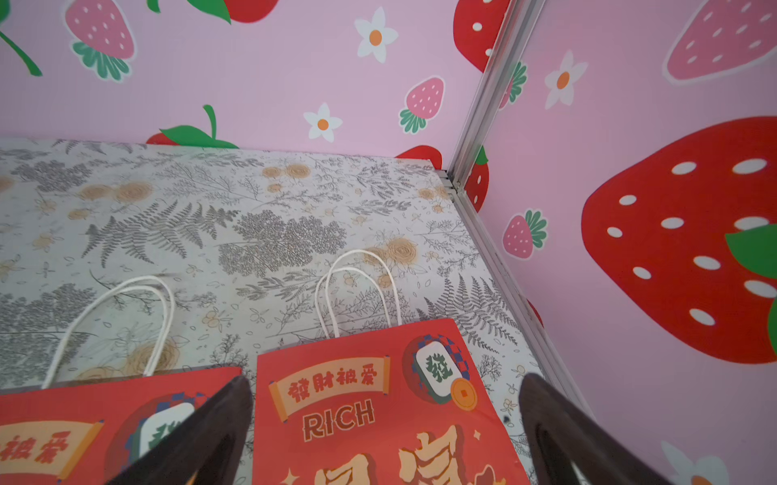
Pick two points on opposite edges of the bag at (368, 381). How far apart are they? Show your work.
True span: about 21.4 cm
Endpoints: (257, 381), (481, 381)
Span in the image = 481 - 257 = 224 px
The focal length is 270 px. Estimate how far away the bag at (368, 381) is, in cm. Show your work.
Depth = focal length * true span / span in the image = 270 * 21.4 / 224 = 25.8 cm
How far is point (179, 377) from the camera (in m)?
0.229
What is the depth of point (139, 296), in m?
0.275
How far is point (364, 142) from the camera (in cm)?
50.7
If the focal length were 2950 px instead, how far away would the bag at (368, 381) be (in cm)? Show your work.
Depth = focal length * true span / span in the image = 2950 * 21.4 / 224 = 281.8 cm
